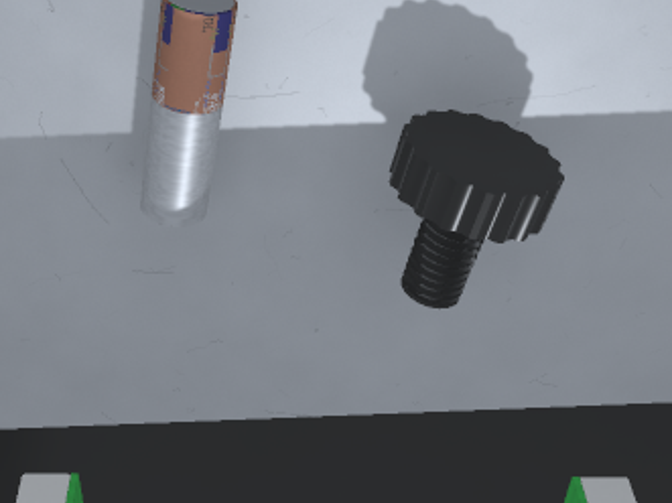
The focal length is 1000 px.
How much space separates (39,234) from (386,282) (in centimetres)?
11.9

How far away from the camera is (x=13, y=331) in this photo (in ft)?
1.138

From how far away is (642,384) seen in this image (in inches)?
15.18

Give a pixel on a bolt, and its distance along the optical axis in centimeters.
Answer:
[467,195], 27.4 centimeters

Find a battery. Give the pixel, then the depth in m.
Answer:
(187, 102), 0.277 m

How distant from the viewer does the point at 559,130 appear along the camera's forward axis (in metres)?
0.317

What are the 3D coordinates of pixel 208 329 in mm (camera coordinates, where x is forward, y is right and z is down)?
(353, -46, 28)

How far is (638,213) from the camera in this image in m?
0.339

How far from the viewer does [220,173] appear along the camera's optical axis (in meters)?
0.316

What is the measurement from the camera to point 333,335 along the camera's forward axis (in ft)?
1.180

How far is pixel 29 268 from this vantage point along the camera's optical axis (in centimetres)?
33.2

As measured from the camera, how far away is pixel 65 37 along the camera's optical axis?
28.4cm

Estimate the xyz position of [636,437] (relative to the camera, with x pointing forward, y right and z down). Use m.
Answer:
(0.509, 0.148, 0.092)
